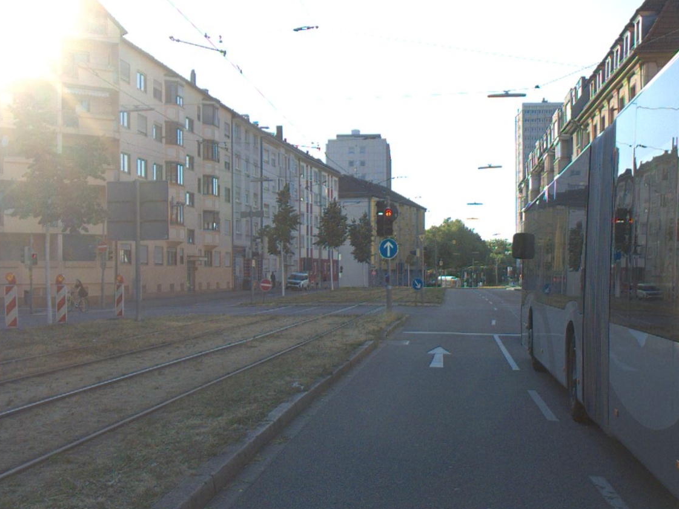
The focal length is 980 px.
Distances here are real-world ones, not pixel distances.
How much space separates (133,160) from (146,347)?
44.8 meters

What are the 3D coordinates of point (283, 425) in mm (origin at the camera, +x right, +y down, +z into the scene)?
(-539, 1566, 9348)

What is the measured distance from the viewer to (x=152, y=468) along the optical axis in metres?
7.06

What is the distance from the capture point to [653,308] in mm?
6569

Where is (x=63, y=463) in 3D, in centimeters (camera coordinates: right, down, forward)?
(-215, 155, 762)

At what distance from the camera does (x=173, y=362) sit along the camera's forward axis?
16625mm

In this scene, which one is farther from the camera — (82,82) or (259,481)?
(82,82)

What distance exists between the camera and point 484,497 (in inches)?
267

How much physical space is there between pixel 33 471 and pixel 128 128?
5803 cm

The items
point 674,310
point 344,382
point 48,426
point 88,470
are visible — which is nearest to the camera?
point 674,310

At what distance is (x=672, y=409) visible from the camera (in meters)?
5.91

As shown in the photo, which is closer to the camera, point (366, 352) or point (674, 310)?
point (674, 310)

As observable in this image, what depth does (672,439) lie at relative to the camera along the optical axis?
19.4ft

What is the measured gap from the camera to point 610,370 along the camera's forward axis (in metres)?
8.45

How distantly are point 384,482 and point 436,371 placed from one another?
8.65 metres

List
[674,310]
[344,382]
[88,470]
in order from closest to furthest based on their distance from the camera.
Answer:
[674,310]
[88,470]
[344,382]

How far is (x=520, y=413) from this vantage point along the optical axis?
11.0 m

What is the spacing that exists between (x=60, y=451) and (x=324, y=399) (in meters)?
4.32

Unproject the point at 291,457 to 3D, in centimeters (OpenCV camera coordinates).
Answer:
(-40, 162, 814)

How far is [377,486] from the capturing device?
7.17 metres

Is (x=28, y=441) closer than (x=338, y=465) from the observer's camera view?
No

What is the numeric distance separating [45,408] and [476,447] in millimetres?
5021

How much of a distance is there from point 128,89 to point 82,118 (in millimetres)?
7003
